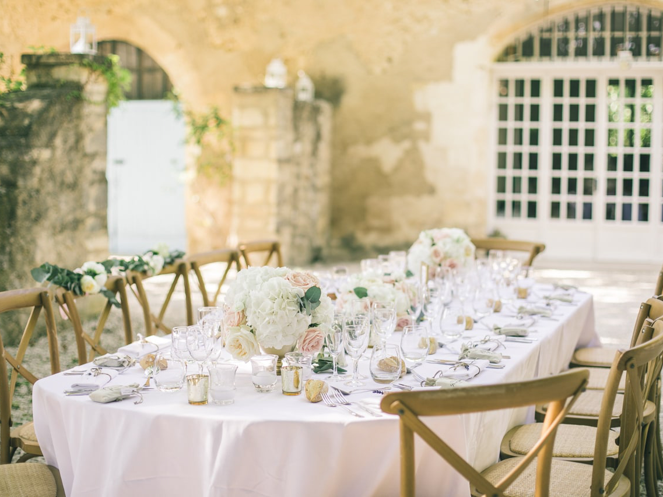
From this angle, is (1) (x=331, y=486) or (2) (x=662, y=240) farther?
(2) (x=662, y=240)

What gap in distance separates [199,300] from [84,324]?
121cm

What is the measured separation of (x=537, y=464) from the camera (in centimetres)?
180

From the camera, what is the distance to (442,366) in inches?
95.4

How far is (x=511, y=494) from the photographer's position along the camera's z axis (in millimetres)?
2076

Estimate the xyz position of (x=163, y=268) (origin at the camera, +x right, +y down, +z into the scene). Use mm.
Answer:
(-838, 102, 3819)

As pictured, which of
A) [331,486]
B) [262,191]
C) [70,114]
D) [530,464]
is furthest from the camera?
[262,191]

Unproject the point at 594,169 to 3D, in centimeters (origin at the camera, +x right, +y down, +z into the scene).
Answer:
(329, -98, 952)

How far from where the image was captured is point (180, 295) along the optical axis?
23.8ft

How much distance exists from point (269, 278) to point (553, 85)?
800 cm

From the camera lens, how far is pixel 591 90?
941 centimetres

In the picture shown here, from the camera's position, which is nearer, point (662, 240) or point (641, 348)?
point (641, 348)

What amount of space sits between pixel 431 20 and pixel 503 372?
7.68m

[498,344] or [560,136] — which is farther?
[560,136]

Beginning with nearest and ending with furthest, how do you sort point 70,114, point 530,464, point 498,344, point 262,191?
point 530,464, point 498,344, point 70,114, point 262,191

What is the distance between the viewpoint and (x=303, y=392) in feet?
7.01

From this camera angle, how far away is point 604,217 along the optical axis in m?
9.50

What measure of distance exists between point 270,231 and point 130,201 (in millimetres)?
2988

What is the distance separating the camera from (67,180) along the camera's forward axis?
5606 mm

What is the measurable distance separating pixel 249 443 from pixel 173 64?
8605 mm

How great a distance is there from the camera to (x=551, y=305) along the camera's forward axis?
3.54m

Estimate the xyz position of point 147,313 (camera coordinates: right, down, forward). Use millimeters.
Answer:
(-823, 289, 3419)

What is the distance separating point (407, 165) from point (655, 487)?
7189 mm
